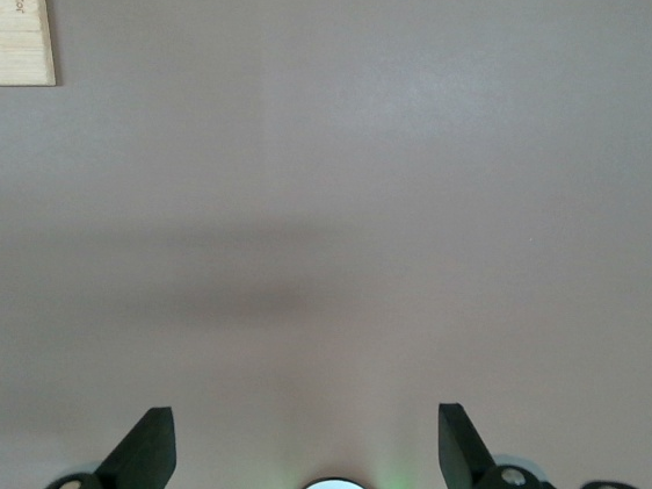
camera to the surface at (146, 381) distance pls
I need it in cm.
I'd say 69.4 centimetres.
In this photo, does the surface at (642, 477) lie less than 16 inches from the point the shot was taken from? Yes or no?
no
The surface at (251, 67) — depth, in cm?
Its depth is about 58.8 centimetres.
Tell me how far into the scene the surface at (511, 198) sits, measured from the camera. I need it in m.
0.607 metres.
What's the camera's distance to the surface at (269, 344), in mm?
671 millimetres from the camera.
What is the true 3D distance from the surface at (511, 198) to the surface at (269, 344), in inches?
~15.9 inches
